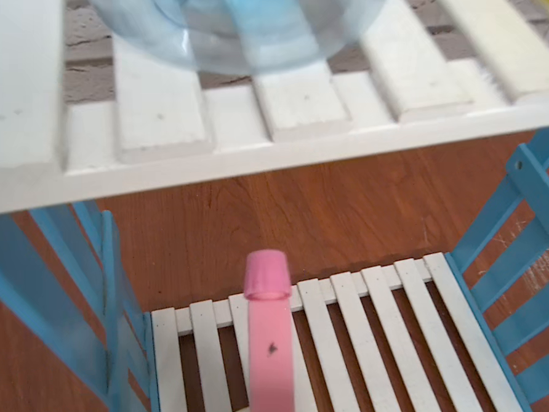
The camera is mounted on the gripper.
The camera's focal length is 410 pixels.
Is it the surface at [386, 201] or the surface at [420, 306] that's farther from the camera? The surface at [386, 201]
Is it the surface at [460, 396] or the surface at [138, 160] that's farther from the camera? The surface at [460, 396]
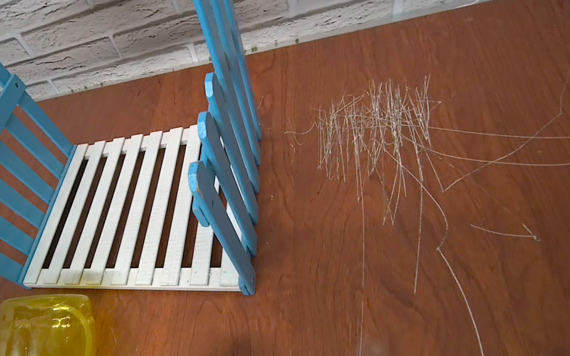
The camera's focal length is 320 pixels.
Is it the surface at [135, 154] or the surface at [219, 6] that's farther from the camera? The surface at [135, 154]
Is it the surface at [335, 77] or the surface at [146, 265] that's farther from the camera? The surface at [335, 77]
